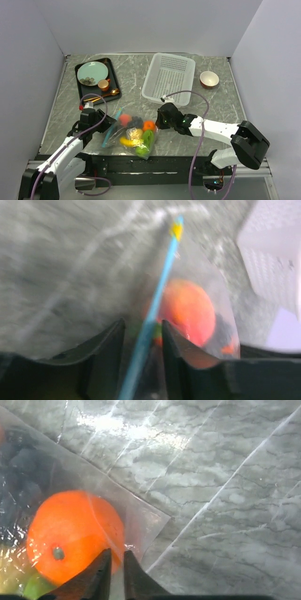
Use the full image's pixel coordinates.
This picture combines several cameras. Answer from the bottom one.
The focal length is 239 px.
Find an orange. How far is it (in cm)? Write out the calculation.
Position in the image: (75, 537)
Edges: (25, 549), (121, 520)
Size in pixels = √((121 - 25)² + (549 - 520)²) = 100 px
Real size ≈ 6.7 cm
Distance from the camera = focal length × real size / size in pixels = 239 × 6.7 / 100 = 16.0 cm
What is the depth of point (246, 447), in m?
0.158
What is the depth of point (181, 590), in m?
0.191
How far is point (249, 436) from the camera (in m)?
0.157
